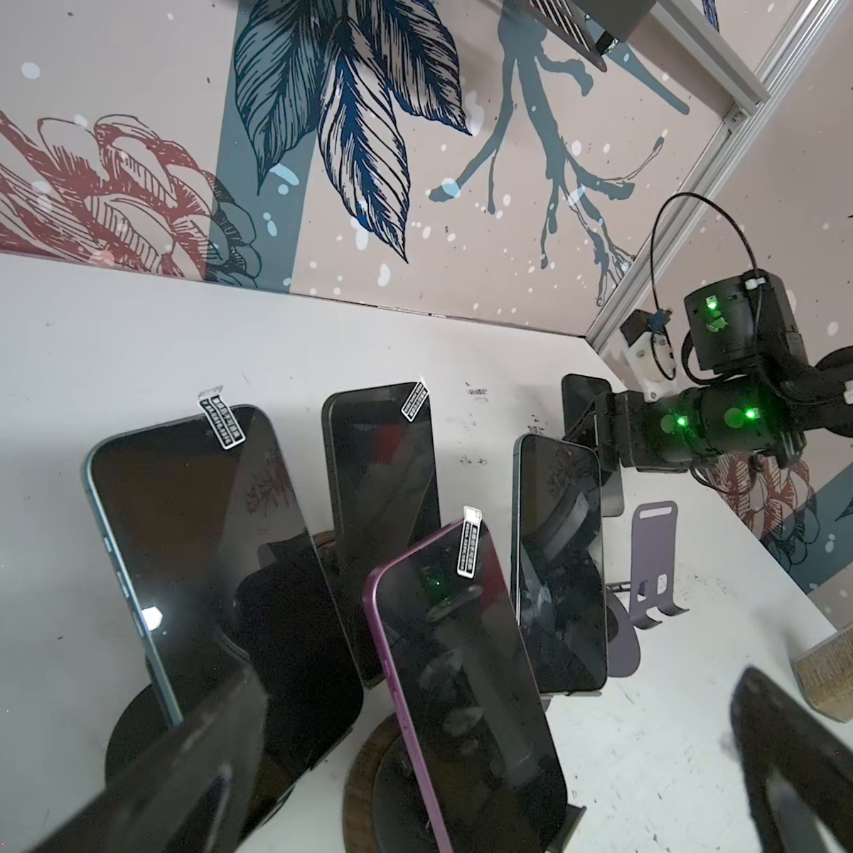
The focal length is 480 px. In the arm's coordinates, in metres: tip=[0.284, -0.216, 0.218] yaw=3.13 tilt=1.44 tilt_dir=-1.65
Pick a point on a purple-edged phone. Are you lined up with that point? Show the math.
Purple-edged phone: pixel (437, 602)
Going straight down, the gripper lands: below the image
Error right in the image ~ 0.017 m
Error up in the image ~ 0.077 m
Image right, in the arm's axes = (cos(yaw), sin(yaw)) = (cos(3.13), sin(3.13)) = (-1.000, 0.012)
Image up, in the arm's axes = (-sin(yaw), cos(yaw)) = (-0.012, -1.000)
Move = error right * image right + error up * image up = 0.017 * (-1.000, 0.012) + 0.077 * (-0.012, -1.000) = (-0.018, -0.077) m
Goal = tip + move = (0.284, -0.216) + (-0.018, -0.077) = (0.266, -0.293) m
Distance to move = sqrt((-0.018)**2 + (-0.077)**2) = 0.079 m
Lined up (within 0.02 m)? 0.079 >= 0.02, so no
